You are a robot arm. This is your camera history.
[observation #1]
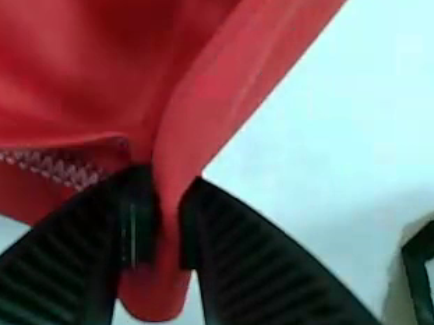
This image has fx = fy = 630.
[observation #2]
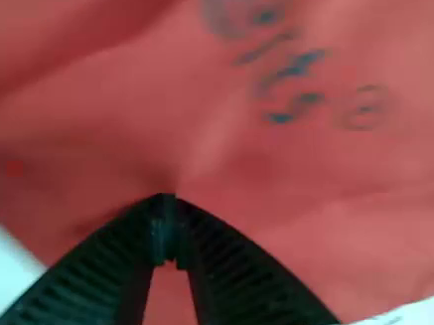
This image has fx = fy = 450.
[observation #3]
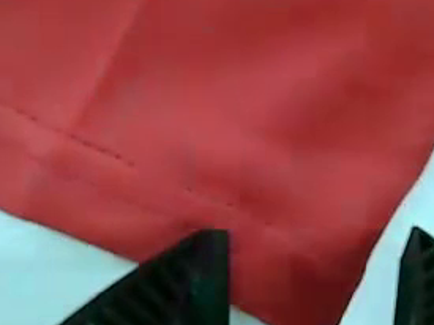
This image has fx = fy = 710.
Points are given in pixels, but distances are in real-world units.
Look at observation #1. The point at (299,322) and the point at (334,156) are 0.088 m apart.
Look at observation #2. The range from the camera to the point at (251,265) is 0.102 m.
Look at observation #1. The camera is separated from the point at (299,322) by 0.092 m.
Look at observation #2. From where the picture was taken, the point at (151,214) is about 0.121 m away.
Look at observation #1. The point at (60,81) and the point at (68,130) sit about 0.011 m from each other.
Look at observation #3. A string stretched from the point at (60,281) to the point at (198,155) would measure 0.045 m.
